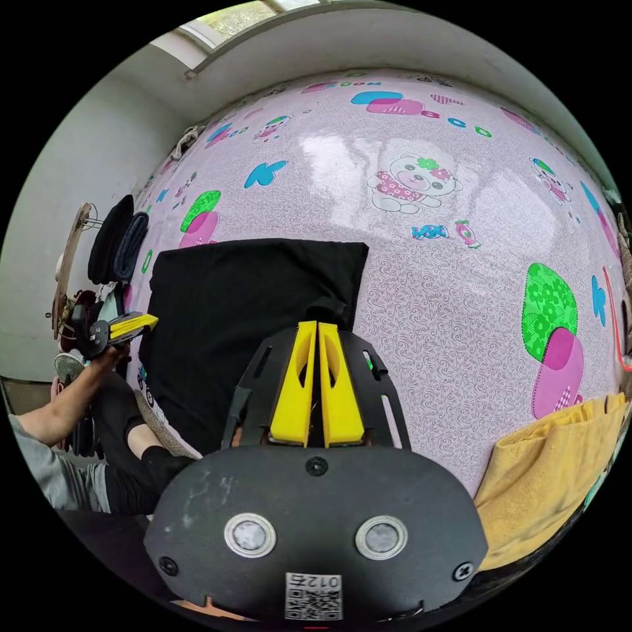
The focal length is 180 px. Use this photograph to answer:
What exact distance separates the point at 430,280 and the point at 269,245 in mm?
356

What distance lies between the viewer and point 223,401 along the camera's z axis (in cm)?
41.8

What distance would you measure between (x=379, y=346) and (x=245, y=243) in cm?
40.4

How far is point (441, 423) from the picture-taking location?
0.890ft

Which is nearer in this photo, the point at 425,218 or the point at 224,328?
the point at 425,218

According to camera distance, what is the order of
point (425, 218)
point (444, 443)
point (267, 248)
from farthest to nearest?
point (267, 248) > point (425, 218) > point (444, 443)

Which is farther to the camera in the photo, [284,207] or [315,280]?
[284,207]

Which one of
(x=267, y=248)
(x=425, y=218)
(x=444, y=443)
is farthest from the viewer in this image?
(x=267, y=248)

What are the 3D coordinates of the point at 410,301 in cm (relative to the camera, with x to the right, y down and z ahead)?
(17.1, -3.8, 31.3)

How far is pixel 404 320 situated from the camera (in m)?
0.314

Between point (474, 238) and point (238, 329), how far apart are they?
1.842 ft

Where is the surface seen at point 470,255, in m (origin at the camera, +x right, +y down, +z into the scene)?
(0.302, -0.131, 0.277)

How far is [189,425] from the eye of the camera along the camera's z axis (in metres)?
0.462

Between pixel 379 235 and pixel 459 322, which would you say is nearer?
pixel 459 322

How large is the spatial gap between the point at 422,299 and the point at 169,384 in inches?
30.42

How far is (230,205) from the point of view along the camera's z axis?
0.524m

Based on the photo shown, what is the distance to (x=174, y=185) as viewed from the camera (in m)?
0.818

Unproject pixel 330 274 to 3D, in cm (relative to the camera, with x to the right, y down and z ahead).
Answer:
(2.6, -9.0, 34.3)

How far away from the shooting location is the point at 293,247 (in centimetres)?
38.6

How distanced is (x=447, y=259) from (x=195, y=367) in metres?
0.670

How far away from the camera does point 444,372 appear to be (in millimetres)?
282

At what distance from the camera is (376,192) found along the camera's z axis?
0.355 m

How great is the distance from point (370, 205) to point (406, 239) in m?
0.118
